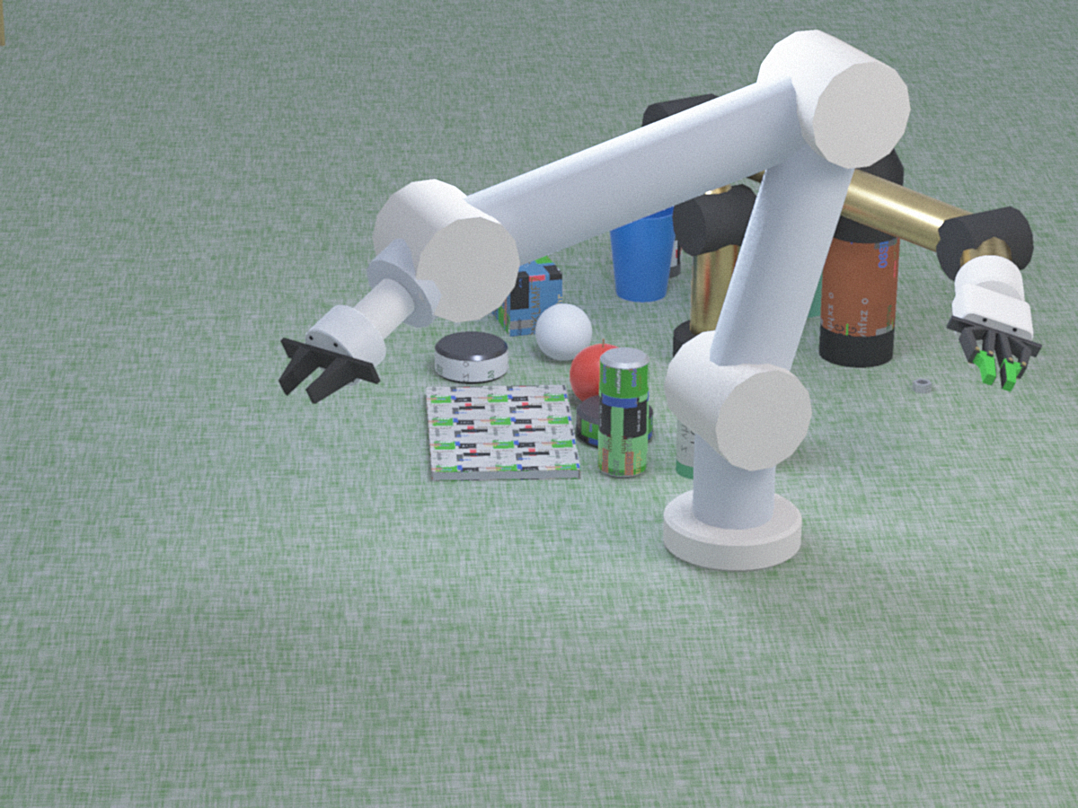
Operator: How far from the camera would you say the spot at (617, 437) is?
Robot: Approximately 10.6 ft.
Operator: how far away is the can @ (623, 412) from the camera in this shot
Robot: About 10.6 ft.
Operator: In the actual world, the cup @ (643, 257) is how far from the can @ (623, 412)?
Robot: 1.7 ft
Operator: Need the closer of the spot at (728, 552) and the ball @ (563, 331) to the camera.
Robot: The nearer one is the spot at (728, 552).
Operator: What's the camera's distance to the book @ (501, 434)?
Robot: Somewhere near 10.9 ft.
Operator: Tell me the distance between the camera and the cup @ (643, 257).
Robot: Roughly 12.2 ft.
